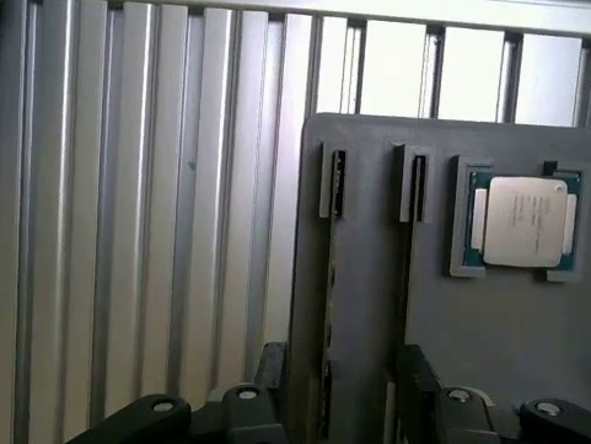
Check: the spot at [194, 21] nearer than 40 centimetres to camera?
yep
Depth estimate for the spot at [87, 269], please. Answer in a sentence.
The distance between the lens and the spot at [87, 269] is 24.9 centimetres.
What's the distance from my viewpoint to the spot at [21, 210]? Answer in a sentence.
The distance from the camera to the spot at [21, 210] is 24.8 centimetres.
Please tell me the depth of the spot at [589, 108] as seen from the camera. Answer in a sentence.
The spot at [589, 108] lies at roughly 24.4 centimetres from the camera.
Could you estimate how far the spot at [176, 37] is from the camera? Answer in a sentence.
The camera is separated from the spot at [176, 37] by 24.1 centimetres.
